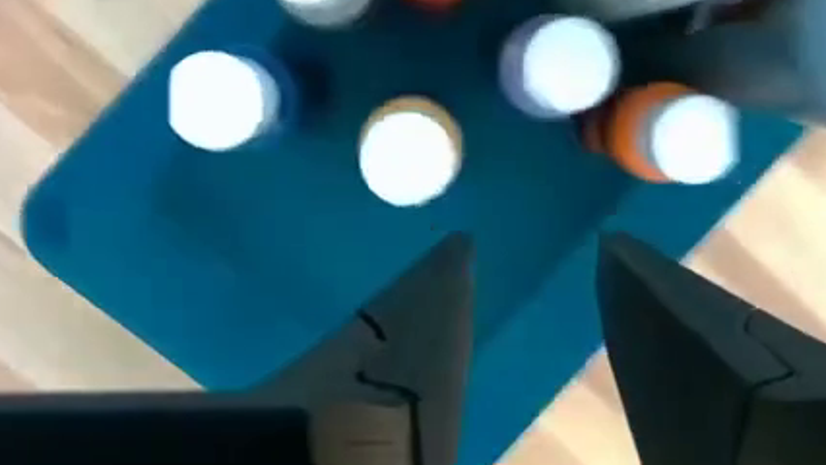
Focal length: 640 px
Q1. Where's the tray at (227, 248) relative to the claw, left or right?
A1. left

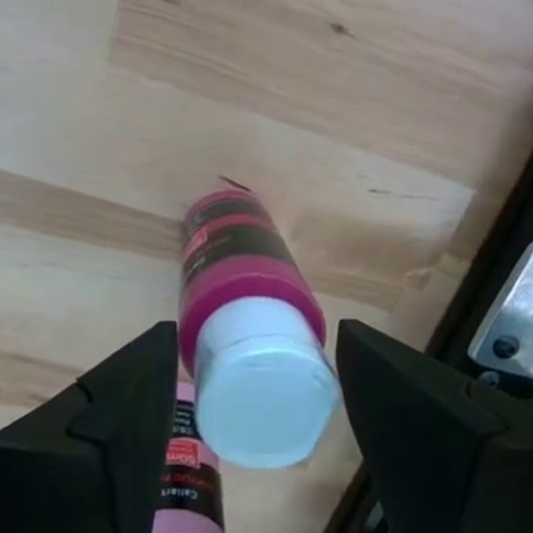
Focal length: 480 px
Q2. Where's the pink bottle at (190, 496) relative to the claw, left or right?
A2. left

